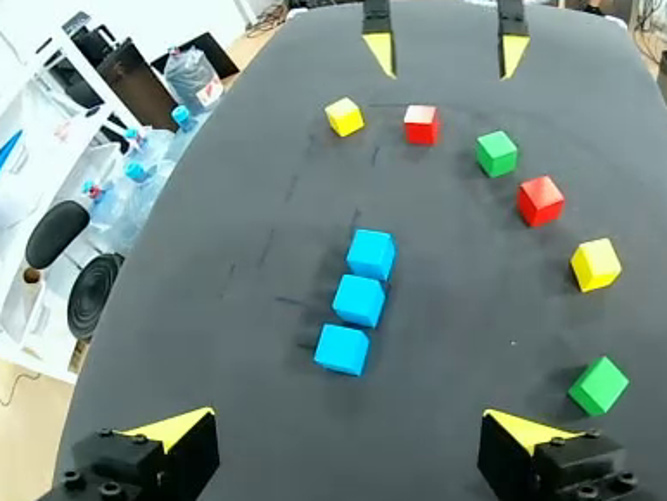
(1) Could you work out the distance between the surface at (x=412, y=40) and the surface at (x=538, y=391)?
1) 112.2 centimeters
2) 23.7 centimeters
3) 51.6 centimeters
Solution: 3
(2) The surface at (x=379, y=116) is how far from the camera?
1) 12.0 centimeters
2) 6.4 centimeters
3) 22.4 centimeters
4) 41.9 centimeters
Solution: 4
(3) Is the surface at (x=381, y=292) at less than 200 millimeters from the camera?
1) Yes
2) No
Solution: 2
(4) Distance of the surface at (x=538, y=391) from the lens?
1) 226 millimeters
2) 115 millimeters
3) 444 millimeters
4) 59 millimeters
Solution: 1
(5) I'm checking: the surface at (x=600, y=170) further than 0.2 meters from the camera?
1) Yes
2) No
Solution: 1
